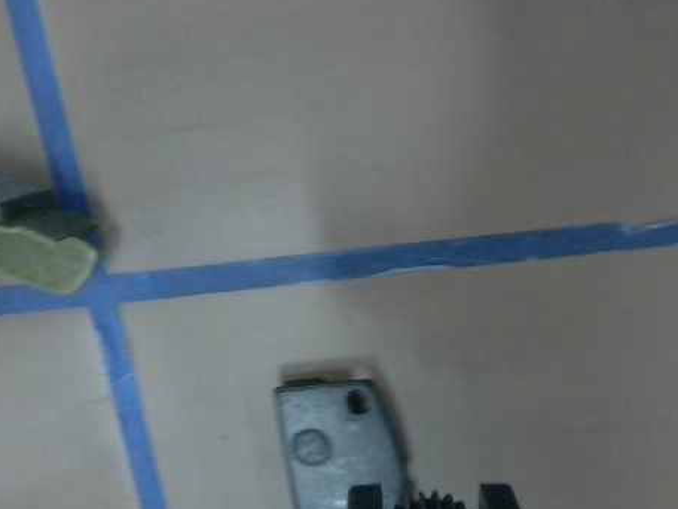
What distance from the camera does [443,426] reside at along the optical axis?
0.239m

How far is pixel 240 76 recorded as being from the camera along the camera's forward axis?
0.719ft

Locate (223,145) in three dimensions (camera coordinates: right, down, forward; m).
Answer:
(-0.037, -0.035, 0.224)

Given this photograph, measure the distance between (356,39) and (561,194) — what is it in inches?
3.19

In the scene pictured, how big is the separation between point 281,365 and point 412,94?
0.101m

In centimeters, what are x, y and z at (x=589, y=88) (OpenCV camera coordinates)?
(7.8, -5.1, 21.2)

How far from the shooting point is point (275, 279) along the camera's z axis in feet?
0.762

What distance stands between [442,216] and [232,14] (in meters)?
0.090

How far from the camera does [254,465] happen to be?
24.8 centimetres

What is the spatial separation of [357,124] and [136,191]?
7.5cm

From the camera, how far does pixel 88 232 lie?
229mm

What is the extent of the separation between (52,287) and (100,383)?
0.142 feet

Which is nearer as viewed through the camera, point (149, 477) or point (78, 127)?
point (78, 127)

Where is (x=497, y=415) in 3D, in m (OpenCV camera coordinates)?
(0.055, 0.057, 0.237)

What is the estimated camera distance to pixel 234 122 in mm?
222

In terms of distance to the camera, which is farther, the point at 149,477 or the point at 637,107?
the point at 149,477

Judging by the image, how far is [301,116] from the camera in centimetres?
22.1

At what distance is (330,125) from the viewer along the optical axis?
0.220 meters

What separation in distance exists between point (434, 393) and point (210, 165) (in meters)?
0.108

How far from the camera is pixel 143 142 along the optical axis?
226 mm

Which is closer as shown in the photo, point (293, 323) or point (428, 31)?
point (428, 31)
